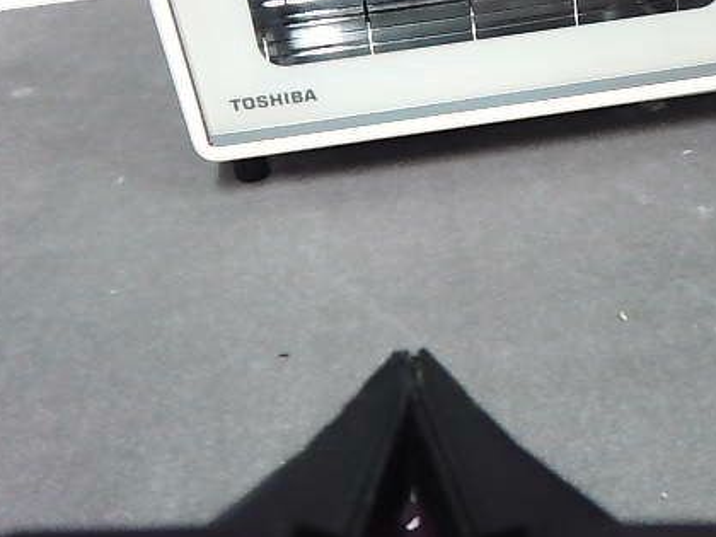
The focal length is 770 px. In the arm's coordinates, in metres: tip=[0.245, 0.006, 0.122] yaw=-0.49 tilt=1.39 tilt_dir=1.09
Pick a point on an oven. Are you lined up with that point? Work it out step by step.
Oven: at (500, 72)
Where the gripper would land, going straight down: below the picture
Error right in the picture ≈ 0.041 m
Error up in the picture ≈ 0.276 m
Picture right, in the arm's axes = (cos(yaw), sin(yaw)) = (cos(-0.49), sin(-0.49)) = (0.882, -0.471)
Picture up, in the arm's axes = (-sin(yaw), cos(yaw)) = (0.471, 0.882)
Move = error right × picture right + error up × picture up = 0.041 × (0.882, -0.471) + 0.276 × (0.471, 0.882) = (0.166, 0.224) m
Target = tip + move = (0.245, 0.006) + (0.166, 0.224) = (0.411, 0.230) m
Length of the move = √(0.166² + 0.224²) = 0.279 m
Lined up (within 0.02 m)? 0.279 ≥ 0.02, so no
